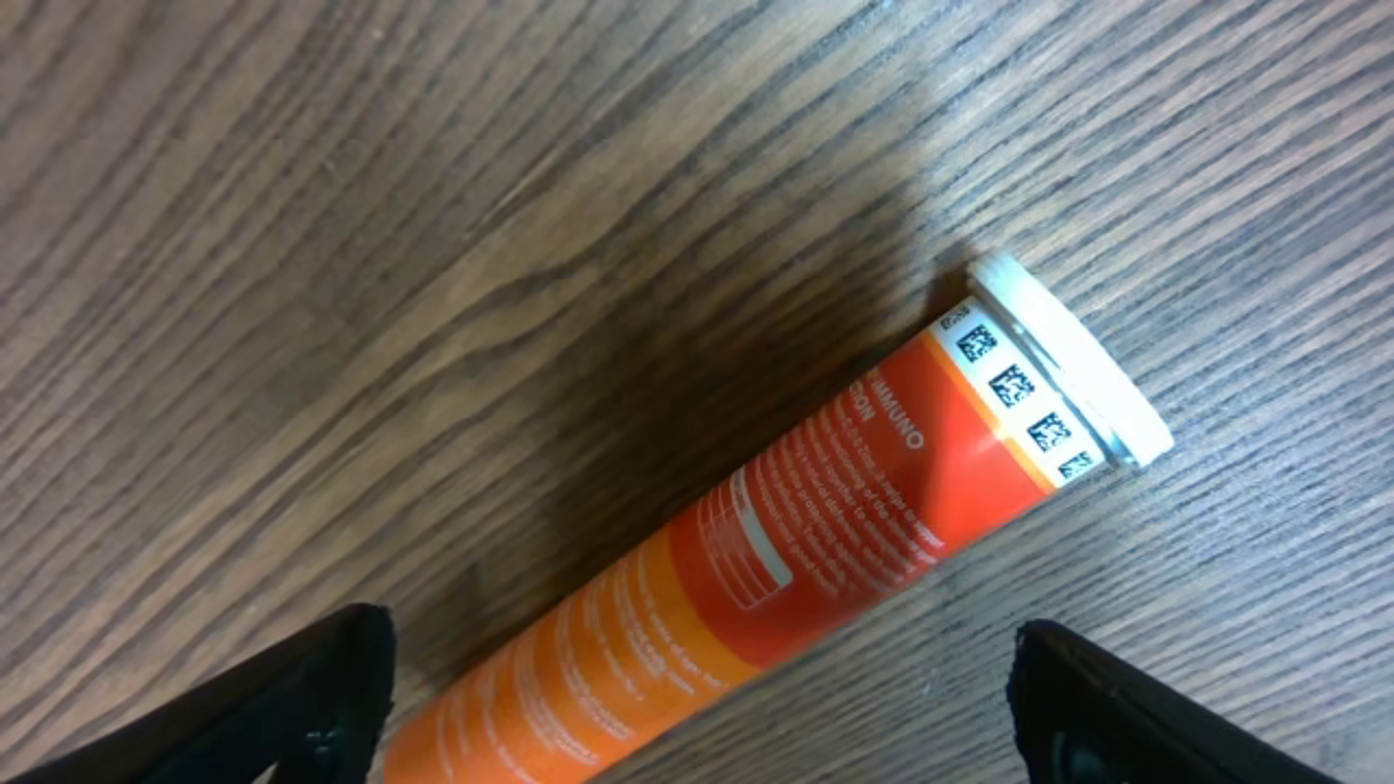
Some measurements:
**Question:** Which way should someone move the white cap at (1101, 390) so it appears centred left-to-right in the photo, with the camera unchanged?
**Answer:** left

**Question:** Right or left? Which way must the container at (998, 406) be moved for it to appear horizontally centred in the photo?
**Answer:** left

